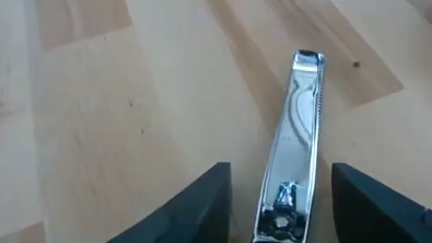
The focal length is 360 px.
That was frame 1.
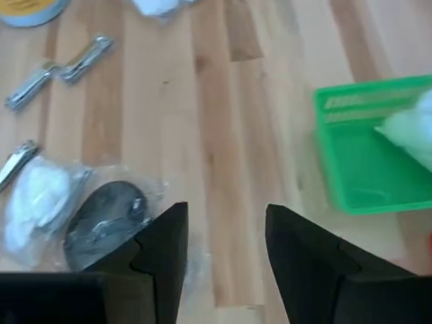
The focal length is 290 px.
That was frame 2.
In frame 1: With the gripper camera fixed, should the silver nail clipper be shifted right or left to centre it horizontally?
Left.
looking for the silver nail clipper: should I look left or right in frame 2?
Left.
